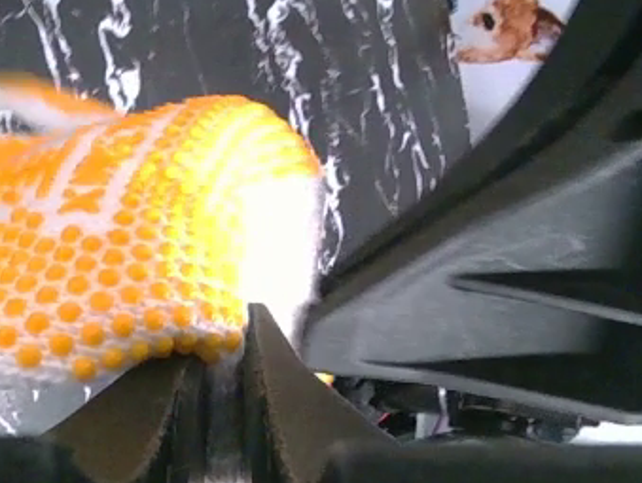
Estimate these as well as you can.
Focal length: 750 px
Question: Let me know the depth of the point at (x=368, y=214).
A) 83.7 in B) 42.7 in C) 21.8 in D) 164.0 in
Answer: C

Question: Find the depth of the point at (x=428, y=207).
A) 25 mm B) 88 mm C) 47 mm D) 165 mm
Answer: D

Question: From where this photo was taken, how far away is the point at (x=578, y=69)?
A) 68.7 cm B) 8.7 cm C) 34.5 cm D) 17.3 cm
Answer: D

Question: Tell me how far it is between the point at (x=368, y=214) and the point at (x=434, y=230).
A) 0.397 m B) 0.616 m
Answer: A

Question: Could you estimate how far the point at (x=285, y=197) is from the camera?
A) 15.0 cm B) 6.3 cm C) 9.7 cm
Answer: A

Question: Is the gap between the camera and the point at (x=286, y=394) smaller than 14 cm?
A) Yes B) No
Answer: A

